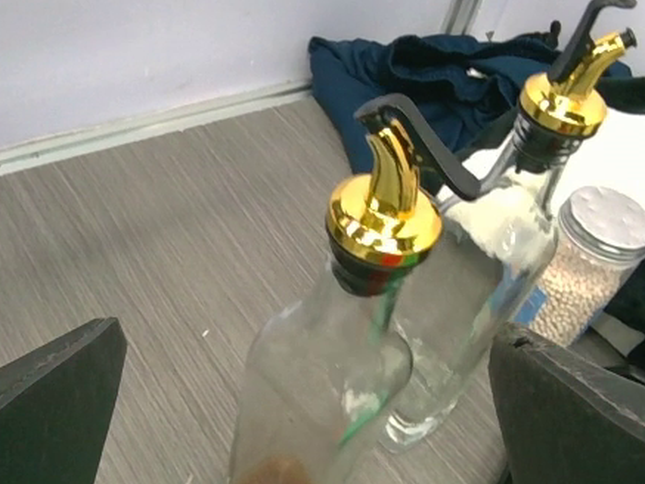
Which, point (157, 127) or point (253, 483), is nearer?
point (253, 483)

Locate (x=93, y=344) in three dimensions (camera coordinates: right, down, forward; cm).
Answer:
(-4.8, 2.1, 13.2)

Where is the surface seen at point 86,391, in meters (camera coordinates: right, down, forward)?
(-0.048, 0.030, 0.128)

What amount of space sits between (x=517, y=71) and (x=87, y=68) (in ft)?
1.432

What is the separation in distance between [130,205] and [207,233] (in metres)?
0.070

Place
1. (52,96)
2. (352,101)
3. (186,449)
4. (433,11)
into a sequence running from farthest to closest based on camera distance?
(433,11) > (352,101) > (52,96) > (186,449)

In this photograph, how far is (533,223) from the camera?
0.293 m

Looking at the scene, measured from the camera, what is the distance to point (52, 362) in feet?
0.372

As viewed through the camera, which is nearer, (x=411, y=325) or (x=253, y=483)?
(x=253, y=483)

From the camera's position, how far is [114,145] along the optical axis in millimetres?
587

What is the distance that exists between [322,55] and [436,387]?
0.467m

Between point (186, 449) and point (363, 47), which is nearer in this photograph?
point (186, 449)

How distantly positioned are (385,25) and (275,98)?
20.6 cm

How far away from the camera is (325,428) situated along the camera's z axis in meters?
0.237

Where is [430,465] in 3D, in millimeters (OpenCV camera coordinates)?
(72, 149, 423)

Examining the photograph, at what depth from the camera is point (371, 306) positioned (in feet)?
0.686

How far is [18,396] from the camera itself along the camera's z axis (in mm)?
98

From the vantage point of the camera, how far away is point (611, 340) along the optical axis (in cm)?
51.4

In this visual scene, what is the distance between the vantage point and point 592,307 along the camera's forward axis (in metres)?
0.424

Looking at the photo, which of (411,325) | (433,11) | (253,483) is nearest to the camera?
(253,483)

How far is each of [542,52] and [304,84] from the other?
0.262 meters

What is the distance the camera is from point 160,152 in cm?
58.7

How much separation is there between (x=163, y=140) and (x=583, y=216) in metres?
0.379
